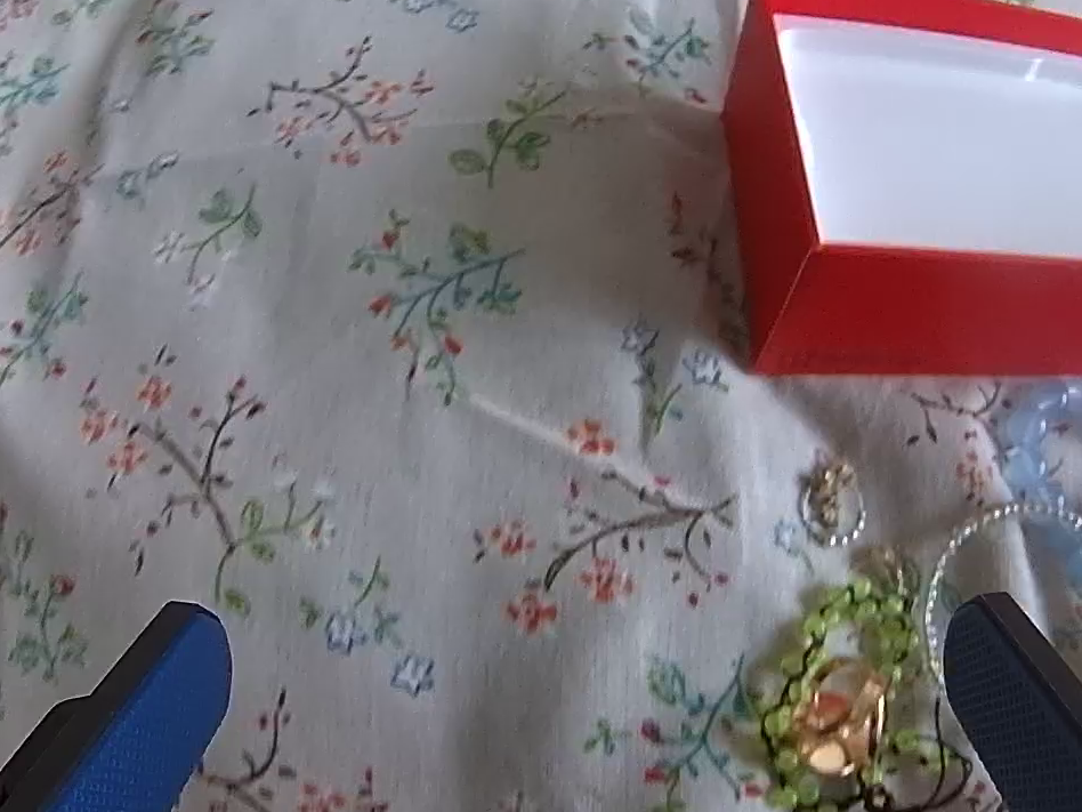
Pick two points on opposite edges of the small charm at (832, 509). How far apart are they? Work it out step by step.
True size: about 2.2 cm
Endpoints: (817, 463), (843, 544)
Size in the image = sqrt((843 - 817)^2 + (544 - 463)^2) = 85 px
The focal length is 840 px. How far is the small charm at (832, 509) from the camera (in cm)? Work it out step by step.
Distance = focal length * true size / size in the image = 840 * 2.2 / 85 = 21.7 cm
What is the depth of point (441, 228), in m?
0.23
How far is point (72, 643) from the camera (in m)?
0.18
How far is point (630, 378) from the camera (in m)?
0.21
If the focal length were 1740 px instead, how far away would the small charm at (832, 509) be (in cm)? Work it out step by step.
Distance = focal length * true size / size in the image = 1740 * 2.2 / 85 = 45.0 cm
